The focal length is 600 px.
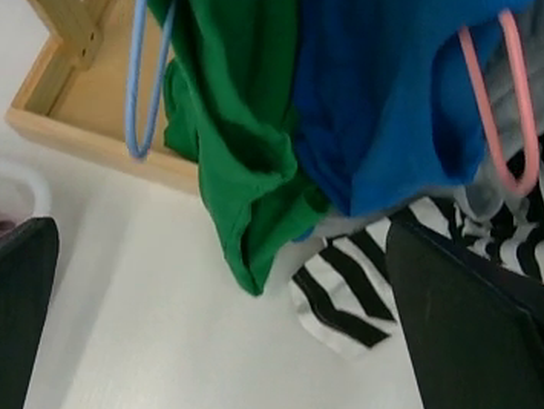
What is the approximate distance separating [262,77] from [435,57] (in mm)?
211

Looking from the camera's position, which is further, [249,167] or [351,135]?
[351,135]

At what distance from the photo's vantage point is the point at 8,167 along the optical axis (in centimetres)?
50.8

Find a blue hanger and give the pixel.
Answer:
[132,88]

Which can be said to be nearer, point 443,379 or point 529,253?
point 443,379

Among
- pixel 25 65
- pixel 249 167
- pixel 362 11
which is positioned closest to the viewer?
pixel 249 167

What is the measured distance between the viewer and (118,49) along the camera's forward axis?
2.169 feet

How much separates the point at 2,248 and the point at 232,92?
0.198 metres

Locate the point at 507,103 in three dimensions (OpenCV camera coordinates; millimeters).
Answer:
(128, -55, 331)

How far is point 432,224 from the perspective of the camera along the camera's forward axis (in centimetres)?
50.6

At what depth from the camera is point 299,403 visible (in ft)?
1.743

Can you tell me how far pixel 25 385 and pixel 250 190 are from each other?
252 millimetres

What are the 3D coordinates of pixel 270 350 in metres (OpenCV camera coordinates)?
(-0.002, 0.129, 0.548)

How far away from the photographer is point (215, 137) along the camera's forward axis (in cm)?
32.4

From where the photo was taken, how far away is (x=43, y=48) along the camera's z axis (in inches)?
24.08

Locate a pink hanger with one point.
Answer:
(477, 77)

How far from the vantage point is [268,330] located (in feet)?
1.816

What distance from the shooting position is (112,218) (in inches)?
23.58

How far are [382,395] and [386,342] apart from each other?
45 millimetres
